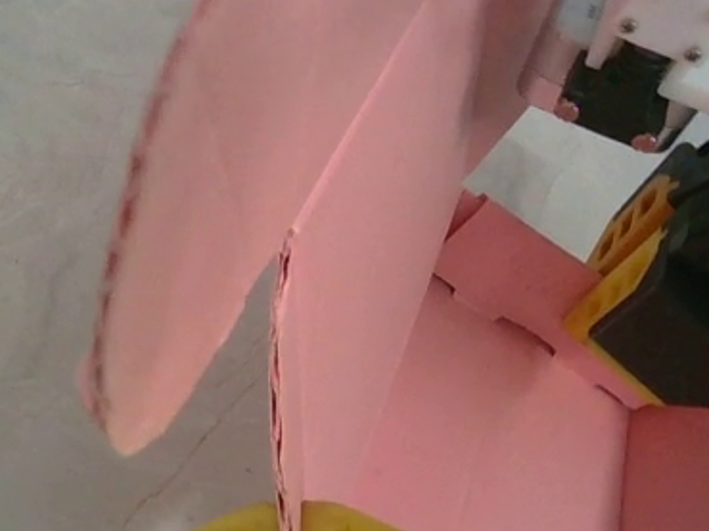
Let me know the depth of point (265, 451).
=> 20.7 centimetres
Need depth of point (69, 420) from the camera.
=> 18.5 centimetres
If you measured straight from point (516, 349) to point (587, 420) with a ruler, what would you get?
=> 3.5 centimetres
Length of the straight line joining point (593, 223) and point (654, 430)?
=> 10.9 centimetres
